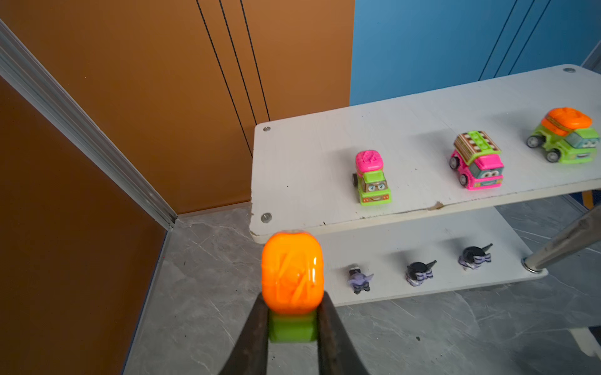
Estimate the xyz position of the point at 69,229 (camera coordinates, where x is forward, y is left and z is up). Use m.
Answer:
(0.426, 0.453, -0.087)

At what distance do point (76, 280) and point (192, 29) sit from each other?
51.1cm

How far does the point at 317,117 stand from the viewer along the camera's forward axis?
0.337 metres

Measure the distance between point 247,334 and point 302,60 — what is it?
1.549 feet

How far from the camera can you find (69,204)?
43.4 centimetres

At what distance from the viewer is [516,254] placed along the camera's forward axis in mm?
426

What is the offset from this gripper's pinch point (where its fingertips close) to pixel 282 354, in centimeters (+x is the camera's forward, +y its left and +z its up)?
(33.9, 2.1, -27.9)

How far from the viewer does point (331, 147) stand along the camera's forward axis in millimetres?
286

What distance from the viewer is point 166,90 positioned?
1.494ft

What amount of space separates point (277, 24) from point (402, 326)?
24.13 inches

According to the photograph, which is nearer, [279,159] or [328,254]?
[279,159]

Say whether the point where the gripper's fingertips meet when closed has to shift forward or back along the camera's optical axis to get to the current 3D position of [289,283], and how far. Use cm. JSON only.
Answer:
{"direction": "back", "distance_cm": 1.8}

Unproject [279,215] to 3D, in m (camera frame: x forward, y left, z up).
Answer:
(0.227, 0.015, -0.032)

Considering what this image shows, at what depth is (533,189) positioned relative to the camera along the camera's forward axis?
20.2cm

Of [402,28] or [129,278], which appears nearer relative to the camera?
[402,28]

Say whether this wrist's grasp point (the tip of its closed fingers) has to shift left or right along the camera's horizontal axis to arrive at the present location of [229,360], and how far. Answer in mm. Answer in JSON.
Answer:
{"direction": "left", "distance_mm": 17}

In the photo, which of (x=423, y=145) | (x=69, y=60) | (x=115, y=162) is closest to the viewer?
(x=423, y=145)

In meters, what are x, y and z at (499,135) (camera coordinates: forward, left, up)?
(0.252, -0.248, 0.054)

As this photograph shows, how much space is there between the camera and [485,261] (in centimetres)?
38.8

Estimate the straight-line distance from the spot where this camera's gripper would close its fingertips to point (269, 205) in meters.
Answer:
0.148

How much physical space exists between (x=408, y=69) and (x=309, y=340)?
0.563 metres

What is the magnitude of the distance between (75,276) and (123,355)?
0.693 ft

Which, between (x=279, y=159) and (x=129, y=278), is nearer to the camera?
(x=279, y=159)

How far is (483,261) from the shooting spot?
38.8cm

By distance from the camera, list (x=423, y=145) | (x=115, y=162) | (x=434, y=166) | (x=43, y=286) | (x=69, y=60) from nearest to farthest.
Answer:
(x=434, y=166) → (x=423, y=145) → (x=43, y=286) → (x=69, y=60) → (x=115, y=162)

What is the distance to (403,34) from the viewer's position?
1.411 feet

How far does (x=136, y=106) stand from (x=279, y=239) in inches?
21.67
